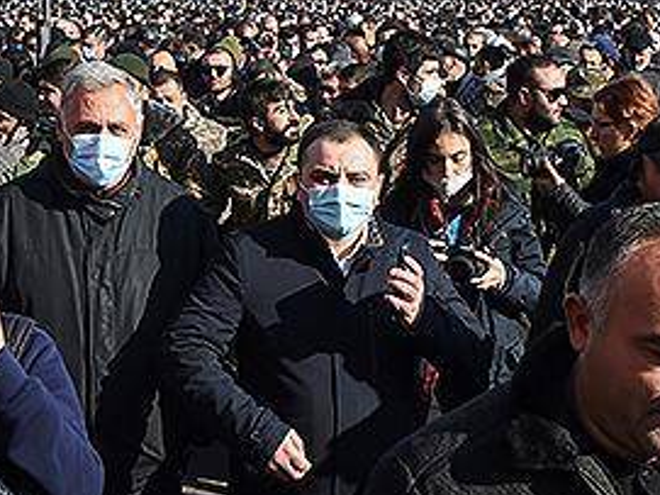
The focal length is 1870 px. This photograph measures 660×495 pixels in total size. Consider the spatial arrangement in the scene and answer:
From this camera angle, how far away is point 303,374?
4647 mm

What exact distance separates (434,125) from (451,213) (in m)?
0.27

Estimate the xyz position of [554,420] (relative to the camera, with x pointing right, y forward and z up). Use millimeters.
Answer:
(304, 2569, -236)

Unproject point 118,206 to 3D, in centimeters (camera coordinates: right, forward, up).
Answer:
(-57, 500, 11)

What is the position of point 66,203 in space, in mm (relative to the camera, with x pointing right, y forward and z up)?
(-709, 4998, 118)

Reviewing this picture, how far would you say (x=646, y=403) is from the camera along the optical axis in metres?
2.49

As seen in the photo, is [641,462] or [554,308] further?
[554,308]

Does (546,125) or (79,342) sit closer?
(79,342)

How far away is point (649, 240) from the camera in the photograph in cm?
253

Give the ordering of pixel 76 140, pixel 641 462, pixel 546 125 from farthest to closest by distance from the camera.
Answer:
1. pixel 546 125
2. pixel 76 140
3. pixel 641 462

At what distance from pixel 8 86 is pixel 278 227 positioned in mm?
4707

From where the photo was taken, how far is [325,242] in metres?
4.73

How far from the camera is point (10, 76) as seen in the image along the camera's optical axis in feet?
39.4

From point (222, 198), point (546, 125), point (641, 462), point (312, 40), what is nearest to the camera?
point (641, 462)

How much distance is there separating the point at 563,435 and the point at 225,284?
230 centimetres

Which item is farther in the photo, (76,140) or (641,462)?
(76,140)

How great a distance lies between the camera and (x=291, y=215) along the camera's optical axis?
4849 mm

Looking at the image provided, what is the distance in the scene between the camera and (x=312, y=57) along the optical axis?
1652 cm

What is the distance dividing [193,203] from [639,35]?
16257mm

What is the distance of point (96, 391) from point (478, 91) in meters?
7.02

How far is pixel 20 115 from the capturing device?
899cm

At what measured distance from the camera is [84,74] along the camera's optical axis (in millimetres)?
5068
